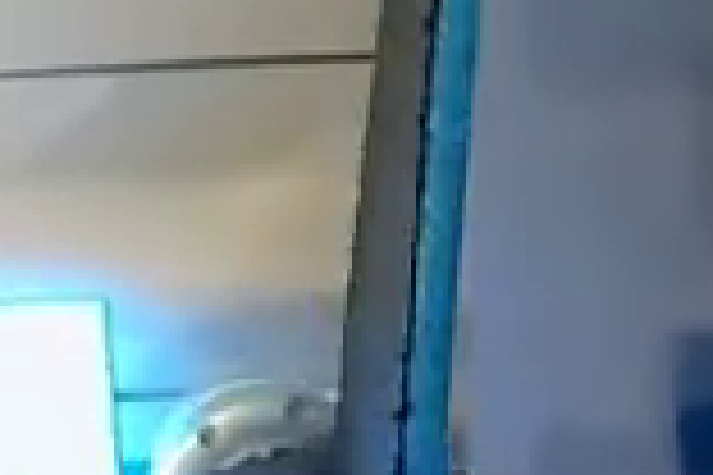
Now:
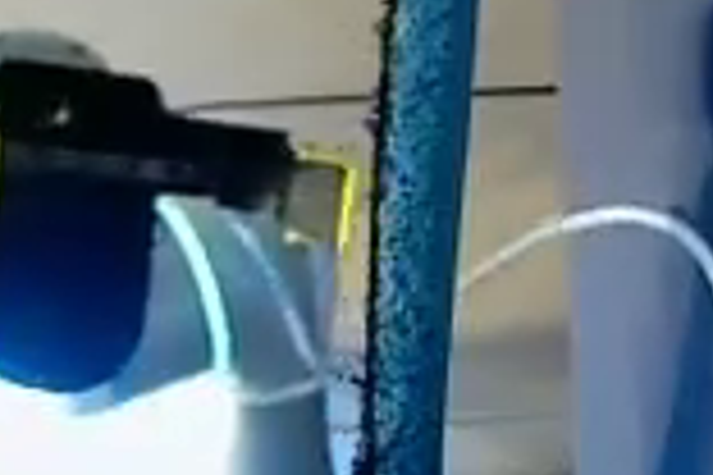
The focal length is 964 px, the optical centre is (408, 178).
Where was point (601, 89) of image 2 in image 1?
[494, 63]
